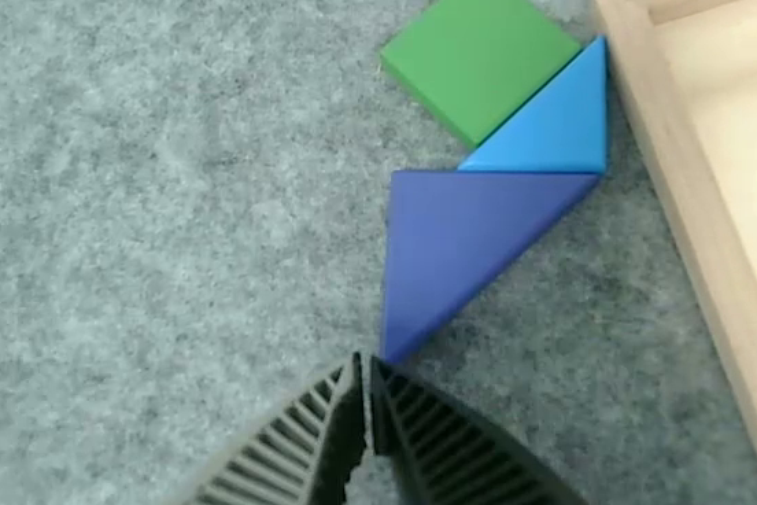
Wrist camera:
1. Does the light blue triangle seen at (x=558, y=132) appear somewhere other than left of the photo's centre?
yes
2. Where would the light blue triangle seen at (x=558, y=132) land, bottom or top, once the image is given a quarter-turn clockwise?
bottom
